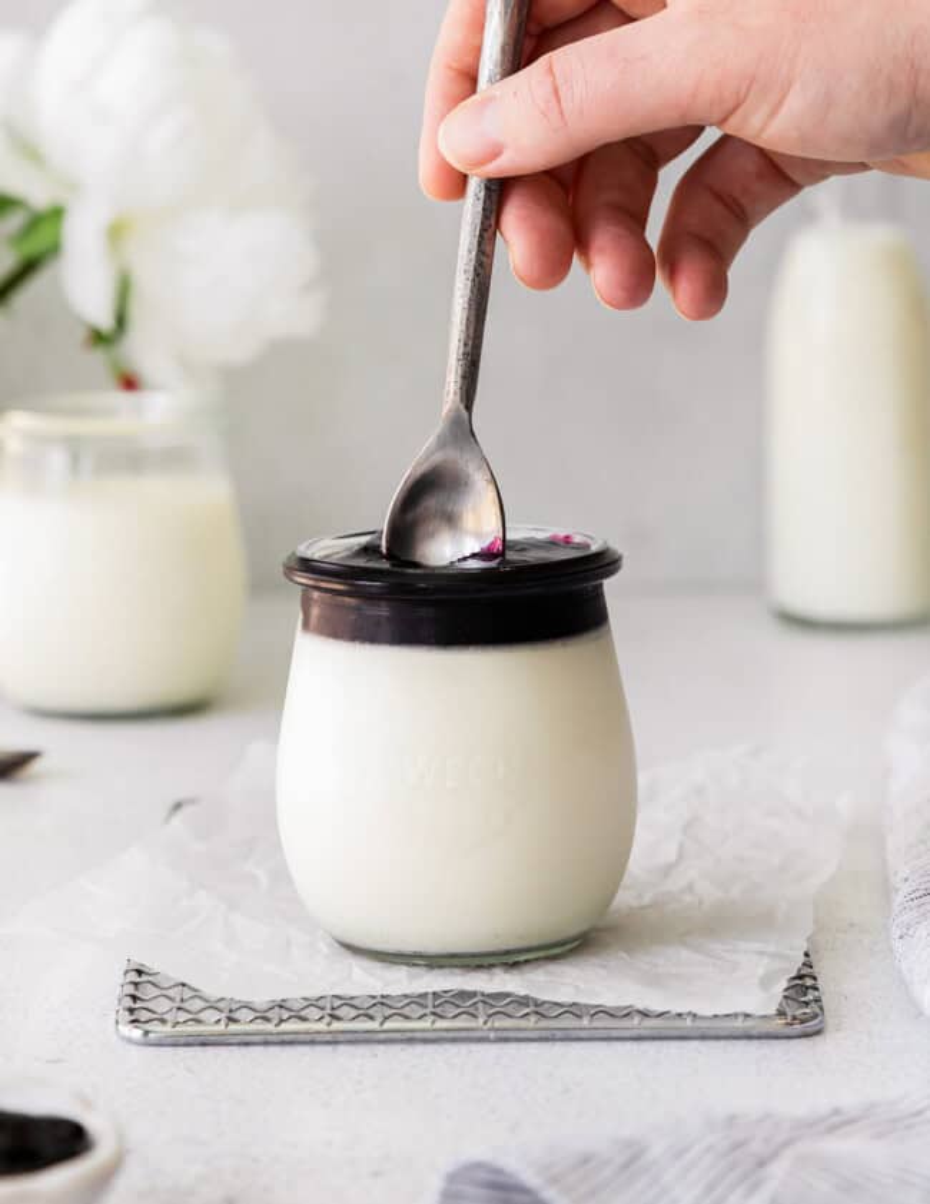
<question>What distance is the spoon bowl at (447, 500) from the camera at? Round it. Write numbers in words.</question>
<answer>Fifty-six centimetres</answer>
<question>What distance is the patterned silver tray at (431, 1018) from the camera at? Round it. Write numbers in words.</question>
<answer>Fifty-two centimetres</answer>
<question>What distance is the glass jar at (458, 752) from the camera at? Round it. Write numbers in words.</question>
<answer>Fifty-three centimetres</answer>
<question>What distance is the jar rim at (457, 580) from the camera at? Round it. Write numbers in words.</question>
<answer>Fifty-three centimetres</answer>
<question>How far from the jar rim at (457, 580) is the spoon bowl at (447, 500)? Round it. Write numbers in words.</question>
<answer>Four centimetres</answer>
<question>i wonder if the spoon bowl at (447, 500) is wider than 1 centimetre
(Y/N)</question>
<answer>Y</answer>
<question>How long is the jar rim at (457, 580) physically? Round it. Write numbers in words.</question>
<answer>Six centimetres</answer>
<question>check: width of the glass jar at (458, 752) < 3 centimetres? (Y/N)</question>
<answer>N</answer>
